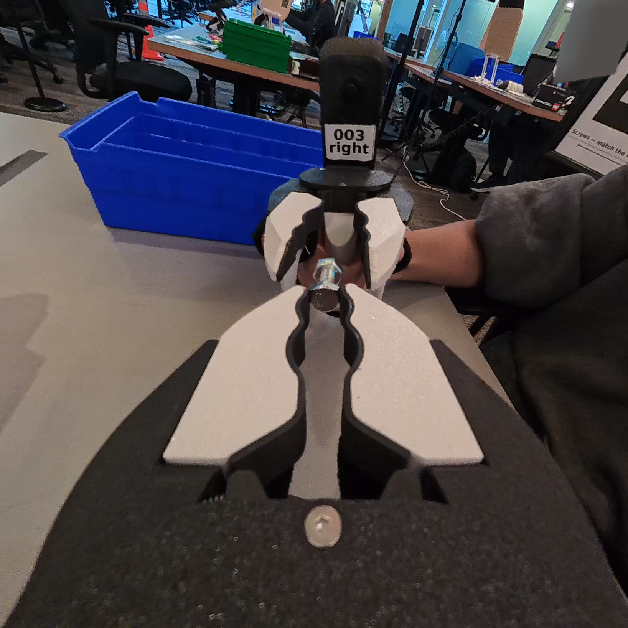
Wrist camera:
Operator: Report the depth value at the spot at pixel (205,96).
A. 4761 millimetres
B. 2268 millimetres
Robot: B
Operator: Report the depth value at the spot at pixel (131,121).
A. 123 millimetres
B. 287 millimetres
C. 438 millimetres
D. 188 millimetres
Robot: C
Operator: Report the depth value at the spot at pixel (288,328).
A. 99 millimetres
B. 180 millimetres
Robot: A
Operator: Report the depth value at the spot at pixel (109,1).
A. 6833 millimetres
B. 3775 millimetres
Robot: B
Operator: Report the depth value at the spot at pixel (403,63).
A. 5386 millimetres
B. 2991 millimetres
Robot: B
